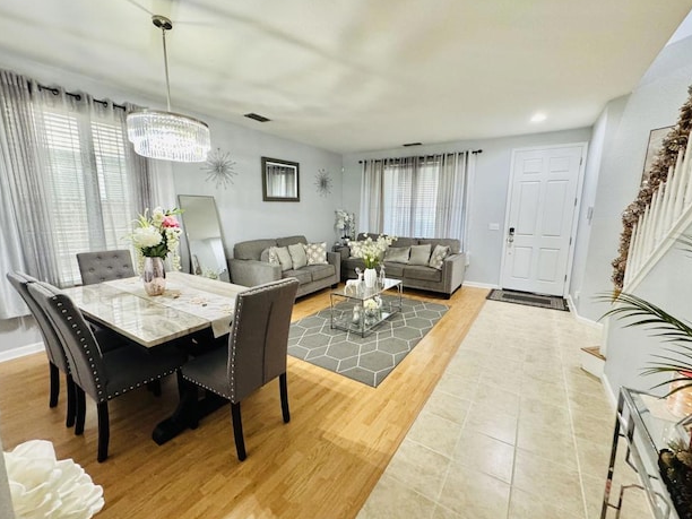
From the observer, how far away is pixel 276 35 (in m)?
2.01

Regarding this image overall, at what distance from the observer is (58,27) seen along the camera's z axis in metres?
2.01

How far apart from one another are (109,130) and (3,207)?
1068 millimetres

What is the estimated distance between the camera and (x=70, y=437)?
1815 millimetres

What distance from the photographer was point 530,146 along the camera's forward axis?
4415 millimetres

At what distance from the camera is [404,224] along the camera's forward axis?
18.1ft

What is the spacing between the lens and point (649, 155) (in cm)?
273

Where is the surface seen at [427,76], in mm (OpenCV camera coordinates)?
(705, -1570, 2534)

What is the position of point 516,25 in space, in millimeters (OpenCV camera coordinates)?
(1063, -1460, 1831)

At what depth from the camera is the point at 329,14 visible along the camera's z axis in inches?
69.7

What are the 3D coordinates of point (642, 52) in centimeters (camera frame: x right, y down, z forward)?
(214, -149, 210)

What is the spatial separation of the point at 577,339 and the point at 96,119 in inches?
206

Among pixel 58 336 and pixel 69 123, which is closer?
pixel 58 336

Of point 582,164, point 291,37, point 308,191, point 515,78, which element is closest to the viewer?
point 291,37

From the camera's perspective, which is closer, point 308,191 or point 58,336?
point 58,336

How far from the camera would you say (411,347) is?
2907 millimetres

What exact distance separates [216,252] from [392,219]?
3.14 m

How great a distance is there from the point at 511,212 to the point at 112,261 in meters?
5.12

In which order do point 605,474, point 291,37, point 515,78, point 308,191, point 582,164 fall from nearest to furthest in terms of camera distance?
point 605,474 < point 291,37 < point 515,78 < point 582,164 < point 308,191

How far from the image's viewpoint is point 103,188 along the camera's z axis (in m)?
2.95

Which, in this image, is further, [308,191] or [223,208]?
[308,191]

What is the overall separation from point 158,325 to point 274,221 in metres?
3.39

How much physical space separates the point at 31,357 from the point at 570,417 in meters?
4.31
